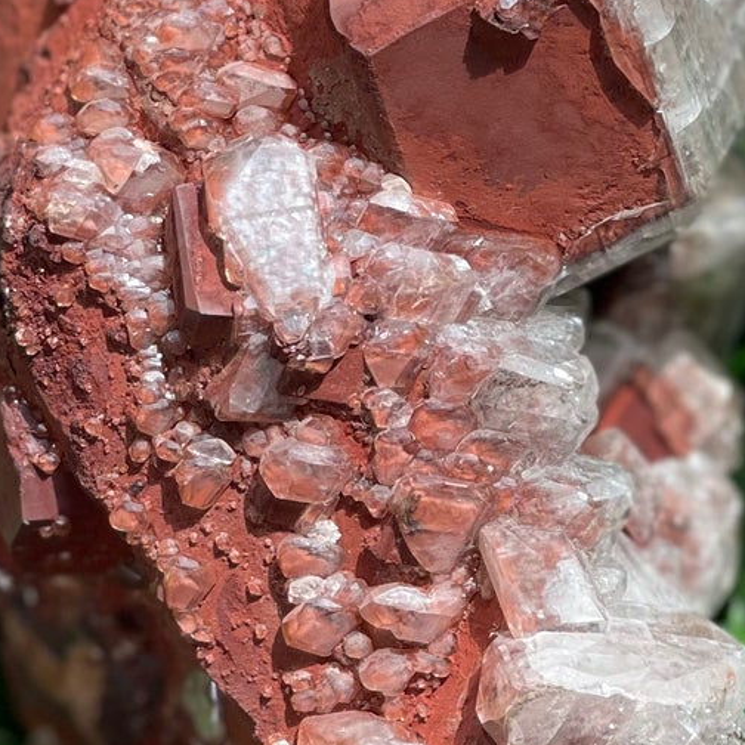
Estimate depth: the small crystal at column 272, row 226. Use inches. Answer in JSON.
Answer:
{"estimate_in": 13.7}
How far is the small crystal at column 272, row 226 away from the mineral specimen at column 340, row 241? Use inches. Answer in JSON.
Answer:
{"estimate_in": 0.3}
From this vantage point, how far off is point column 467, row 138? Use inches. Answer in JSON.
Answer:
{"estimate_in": 13.9}
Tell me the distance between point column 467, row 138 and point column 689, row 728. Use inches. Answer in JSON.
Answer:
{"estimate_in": 2.1}
